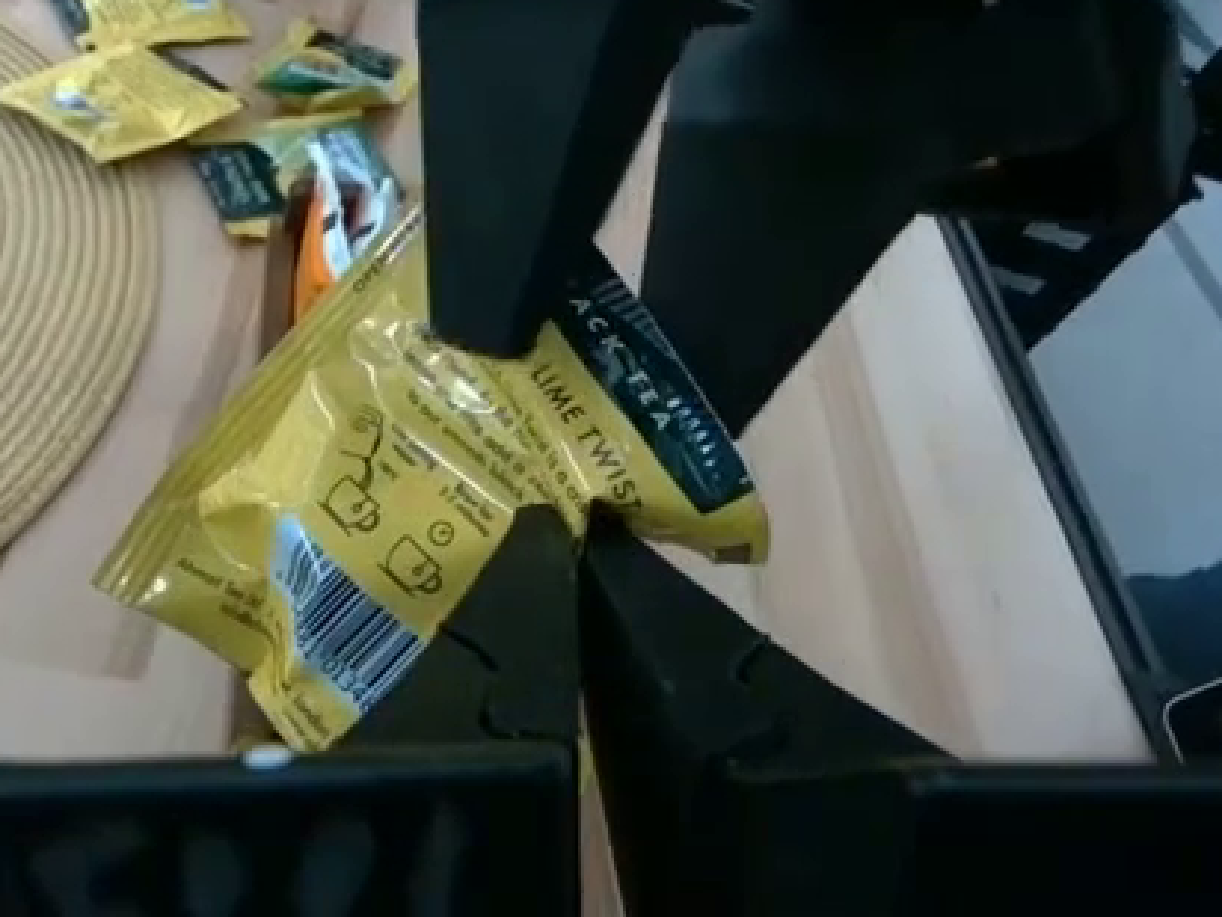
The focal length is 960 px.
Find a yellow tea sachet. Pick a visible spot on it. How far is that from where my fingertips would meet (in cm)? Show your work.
Where the fingertips would meet: at (587, 559), depth ≈ 11.0 cm
Yellow tea sachet: at (321, 526), depth ≈ 11.1 cm
Ahead = object depth − fingertip depth = 11.1 − 11.0 = 0.1 cm
Right of the fingertips ≈ -3.0 cm
Down from the fingertips ≈ -0.4 cm
Distance = √(ahead² + right² + down²) = √(0.1² + (-3.0)² + (-0.4)²) = 3.0 cm
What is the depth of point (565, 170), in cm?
8.8
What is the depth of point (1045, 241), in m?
0.65
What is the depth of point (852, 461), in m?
0.37
